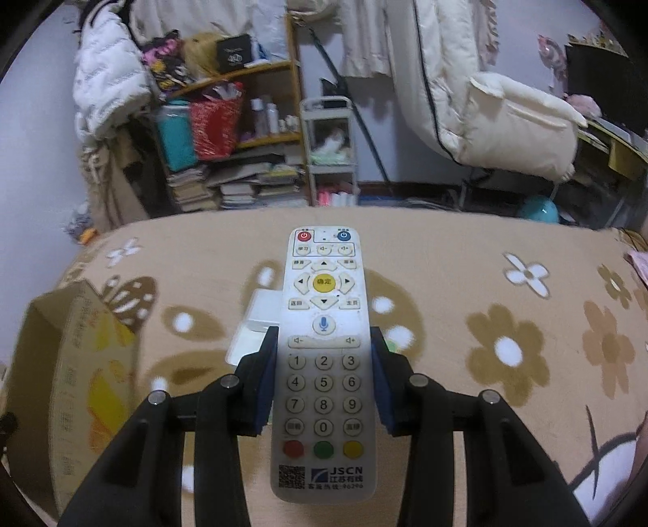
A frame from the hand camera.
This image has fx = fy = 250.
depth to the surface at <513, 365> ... 18.3 cm
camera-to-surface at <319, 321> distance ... 11.2 cm
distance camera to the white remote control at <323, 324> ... 11.1 cm
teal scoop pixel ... no teal scoop in view
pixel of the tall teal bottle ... not in frame
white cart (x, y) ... <330, 154>
